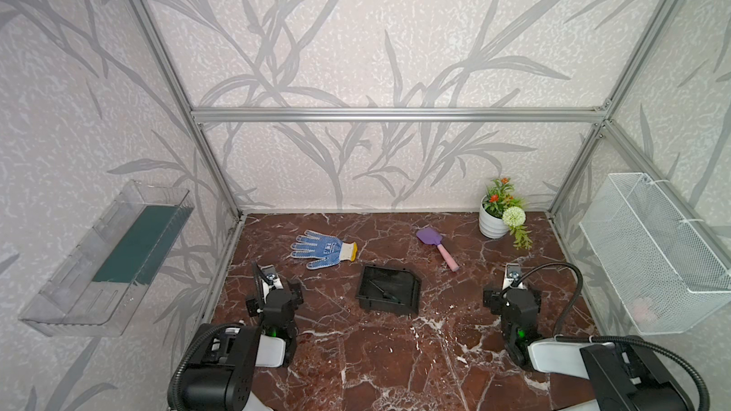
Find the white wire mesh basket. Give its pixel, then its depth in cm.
(670, 279), 63.6 cm
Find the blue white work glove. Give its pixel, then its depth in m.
(326, 251), 1.117 m
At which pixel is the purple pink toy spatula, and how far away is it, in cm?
(427, 234), 116.9 cm
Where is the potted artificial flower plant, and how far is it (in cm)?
(503, 213), 103.7 cm
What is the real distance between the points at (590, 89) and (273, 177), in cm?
100.9
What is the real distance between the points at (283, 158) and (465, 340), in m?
0.804
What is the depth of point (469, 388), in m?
0.843
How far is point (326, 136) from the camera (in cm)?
104.0
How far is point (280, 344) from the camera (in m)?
0.690
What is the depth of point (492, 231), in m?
1.120
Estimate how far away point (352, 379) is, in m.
0.853
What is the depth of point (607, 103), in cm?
93.9
